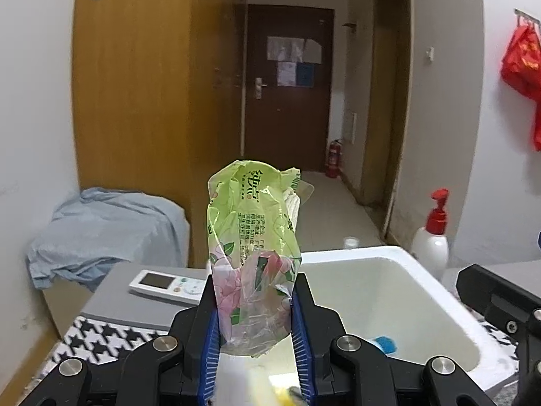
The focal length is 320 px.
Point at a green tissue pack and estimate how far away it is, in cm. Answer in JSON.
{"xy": [253, 250], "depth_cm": 10.9}
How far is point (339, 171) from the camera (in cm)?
363.4
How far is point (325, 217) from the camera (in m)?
2.574
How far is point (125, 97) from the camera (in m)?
1.236
